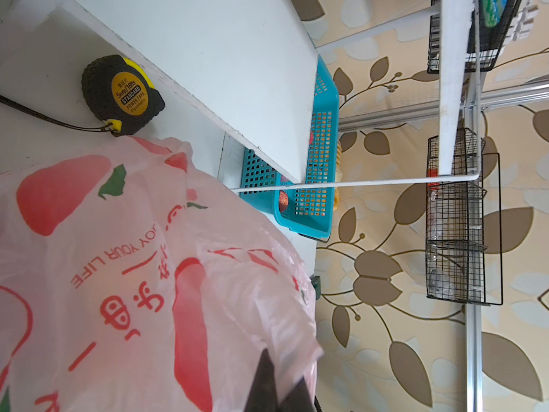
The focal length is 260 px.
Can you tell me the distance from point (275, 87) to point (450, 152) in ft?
0.62

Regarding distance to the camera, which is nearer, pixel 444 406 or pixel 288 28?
pixel 288 28

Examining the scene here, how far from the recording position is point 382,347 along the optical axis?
71.1 cm

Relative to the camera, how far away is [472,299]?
23.57 inches

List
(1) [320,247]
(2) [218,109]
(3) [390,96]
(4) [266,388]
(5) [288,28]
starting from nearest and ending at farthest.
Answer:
(4) [266,388] < (2) [218,109] < (5) [288,28] < (3) [390,96] < (1) [320,247]

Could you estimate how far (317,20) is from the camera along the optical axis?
563mm

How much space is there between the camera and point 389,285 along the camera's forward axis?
0.74 m

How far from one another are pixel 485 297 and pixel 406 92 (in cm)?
54.4

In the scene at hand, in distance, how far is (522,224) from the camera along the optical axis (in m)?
0.61

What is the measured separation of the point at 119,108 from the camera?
0.28m

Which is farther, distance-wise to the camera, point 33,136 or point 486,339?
point 486,339

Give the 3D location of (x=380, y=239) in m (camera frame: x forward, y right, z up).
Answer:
(0.784, 0.324, -0.097)

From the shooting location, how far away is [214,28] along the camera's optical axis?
0.22 metres

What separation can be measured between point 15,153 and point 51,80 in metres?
0.07

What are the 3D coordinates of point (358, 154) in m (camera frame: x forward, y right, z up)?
(0.885, 0.288, 0.161)

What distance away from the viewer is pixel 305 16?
0.56 meters

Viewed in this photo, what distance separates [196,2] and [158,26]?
0.05 meters
